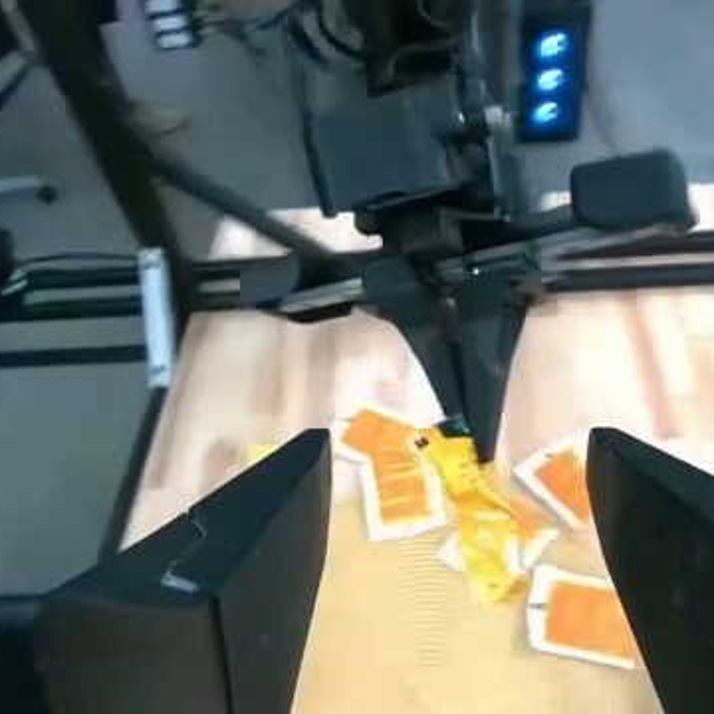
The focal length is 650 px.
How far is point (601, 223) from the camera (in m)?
0.231
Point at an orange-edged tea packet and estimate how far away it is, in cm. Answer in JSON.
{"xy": [576, 615], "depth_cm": 52.3}
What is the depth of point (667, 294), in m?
0.743
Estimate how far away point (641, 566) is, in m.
0.088
